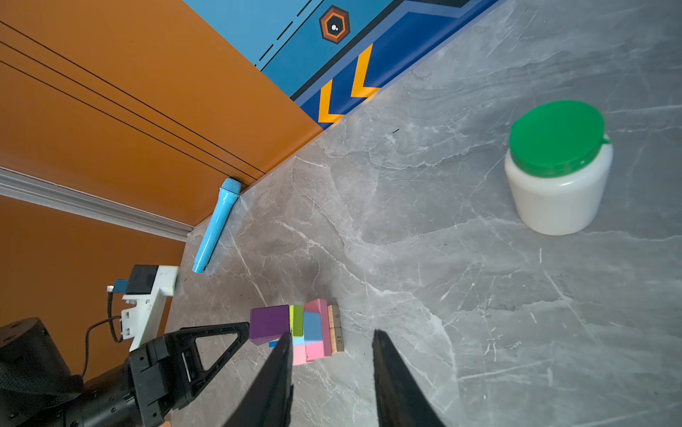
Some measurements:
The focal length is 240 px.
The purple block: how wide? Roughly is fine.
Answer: ~4 cm.
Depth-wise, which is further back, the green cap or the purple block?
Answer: The purple block.
